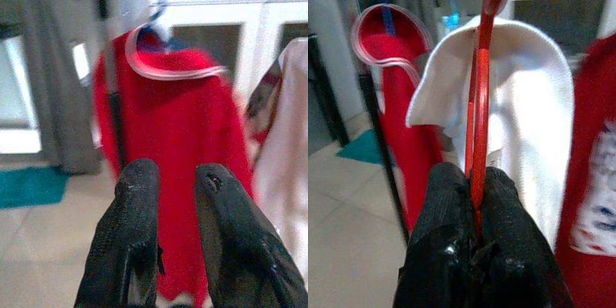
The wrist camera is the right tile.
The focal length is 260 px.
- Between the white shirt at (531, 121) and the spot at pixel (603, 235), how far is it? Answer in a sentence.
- Measured point to point, the spot at pixel (603, 235) and the white shirt at (531, 121) are 33.3 cm apart.
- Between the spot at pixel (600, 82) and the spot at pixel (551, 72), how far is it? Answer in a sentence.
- Measured point to point, the spot at pixel (551, 72) and the spot at pixel (600, 82) are 28.6 cm apart.
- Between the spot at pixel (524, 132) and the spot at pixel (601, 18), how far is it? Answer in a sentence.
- Measured point to point, the spot at pixel (601, 18) and the spot at pixel (524, 132) are 70.3 cm apart.
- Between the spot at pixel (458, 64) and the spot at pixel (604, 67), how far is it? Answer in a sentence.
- Measured point to point, the spot at pixel (604, 67) and the spot at pixel (458, 64) are 29.6 cm apart.
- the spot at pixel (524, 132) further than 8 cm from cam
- Yep
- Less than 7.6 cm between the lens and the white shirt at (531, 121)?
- Nope
